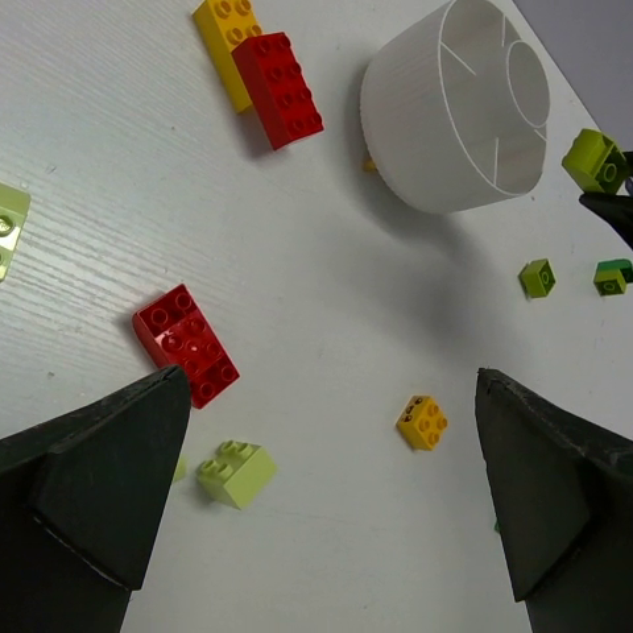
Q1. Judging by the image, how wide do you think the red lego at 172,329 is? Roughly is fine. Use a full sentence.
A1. The width of the red lego at 172,329 is 0.03 meters.

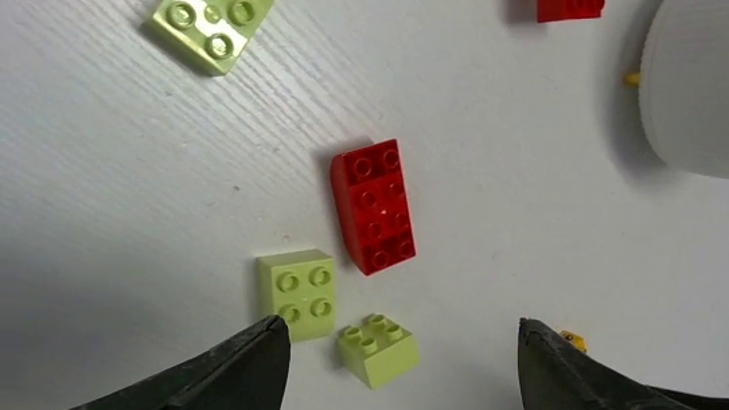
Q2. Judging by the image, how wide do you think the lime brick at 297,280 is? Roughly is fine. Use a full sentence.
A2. The width of the lime brick at 297,280 is 0.03 meters.

